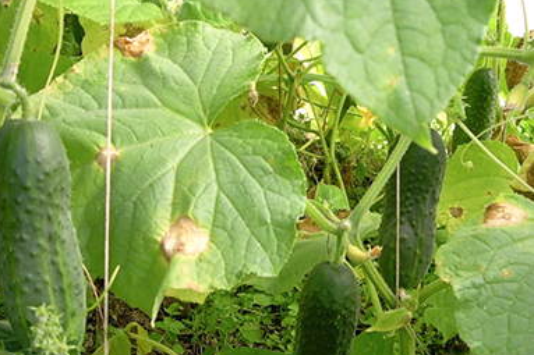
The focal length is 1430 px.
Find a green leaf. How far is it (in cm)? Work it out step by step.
Position in the image: (179, 167)
Edges: (140, 39), (218, 287)
Span in the image = √((218 − 140)² + (287 − 39)²) = 260 px
Actual span ≈ 13.8 cm
Distance = focal length × actual span ÷ span in the image = 1430 × 13.8 ÷ 260 = 75.9 cm
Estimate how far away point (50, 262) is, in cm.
62.4
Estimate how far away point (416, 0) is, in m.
0.58
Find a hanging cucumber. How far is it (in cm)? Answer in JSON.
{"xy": [35, 231], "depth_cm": 61.8}
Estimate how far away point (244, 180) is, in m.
0.76
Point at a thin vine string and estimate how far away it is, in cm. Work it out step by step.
Position in the image: (398, 229)
Edges: (398, 305), (399, 162)
Span in the image = √((399 − 398)² + (305 − 162)²) = 143 px
Actual span ≈ 8.9 cm
Distance = focal length × actual span ÷ span in the image = 1430 × 8.9 ÷ 143 = 89.0 cm
